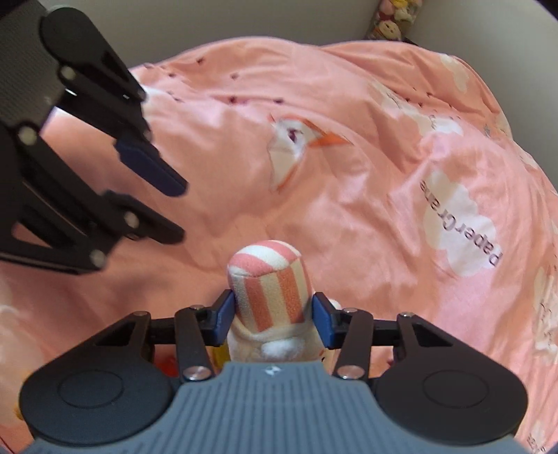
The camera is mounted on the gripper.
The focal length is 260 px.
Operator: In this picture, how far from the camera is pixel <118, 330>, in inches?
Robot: The camera is 2.9 in from pixel <118, 330>.
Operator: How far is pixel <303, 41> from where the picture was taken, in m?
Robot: Somewhere near 1.276 m.
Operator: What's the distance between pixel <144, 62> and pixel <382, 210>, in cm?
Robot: Roughly 126.5 cm.
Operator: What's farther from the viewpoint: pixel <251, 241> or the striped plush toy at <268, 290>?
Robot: Pixel <251, 241> is the farther one.
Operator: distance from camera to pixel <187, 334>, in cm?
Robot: Looks like 7.7 cm.
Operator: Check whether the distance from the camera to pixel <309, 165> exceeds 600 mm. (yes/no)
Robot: No
